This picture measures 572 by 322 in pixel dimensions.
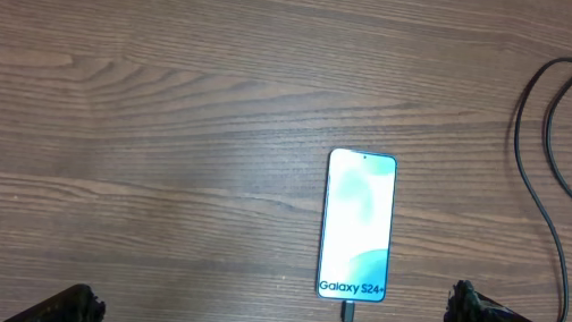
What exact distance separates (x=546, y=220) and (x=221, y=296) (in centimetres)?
38.4

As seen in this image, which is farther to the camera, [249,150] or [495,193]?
[495,193]

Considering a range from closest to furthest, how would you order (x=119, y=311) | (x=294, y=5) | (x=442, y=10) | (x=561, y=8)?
(x=119, y=311) < (x=294, y=5) < (x=442, y=10) < (x=561, y=8)

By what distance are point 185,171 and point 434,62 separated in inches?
12.24

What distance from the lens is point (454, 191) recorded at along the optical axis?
428 mm

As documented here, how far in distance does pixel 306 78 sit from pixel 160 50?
0.159m

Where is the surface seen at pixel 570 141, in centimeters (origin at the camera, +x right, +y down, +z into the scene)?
(35.2, -2.4, 46.0)

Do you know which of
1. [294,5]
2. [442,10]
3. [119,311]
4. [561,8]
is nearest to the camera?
[119,311]

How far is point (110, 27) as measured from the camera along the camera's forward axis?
0.382 metres

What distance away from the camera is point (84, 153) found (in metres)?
0.365

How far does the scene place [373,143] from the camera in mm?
417

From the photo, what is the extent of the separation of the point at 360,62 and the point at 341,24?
0.161 feet

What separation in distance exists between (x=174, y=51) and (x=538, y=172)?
0.447 meters

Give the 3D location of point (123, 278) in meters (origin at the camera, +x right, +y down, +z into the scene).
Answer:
(-0.163, 0.117, 0.358)

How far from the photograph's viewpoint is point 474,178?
434 mm

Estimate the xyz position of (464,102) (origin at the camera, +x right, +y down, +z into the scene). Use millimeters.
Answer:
(211, -69, 441)

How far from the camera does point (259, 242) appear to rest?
38.4 centimetres

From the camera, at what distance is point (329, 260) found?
0.387 metres

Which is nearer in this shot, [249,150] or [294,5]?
[249,150]

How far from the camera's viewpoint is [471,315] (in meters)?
0.088

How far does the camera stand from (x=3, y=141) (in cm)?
35.3

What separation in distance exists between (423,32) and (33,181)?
0.454m

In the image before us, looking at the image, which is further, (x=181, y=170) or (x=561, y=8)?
(x=561, y=8)
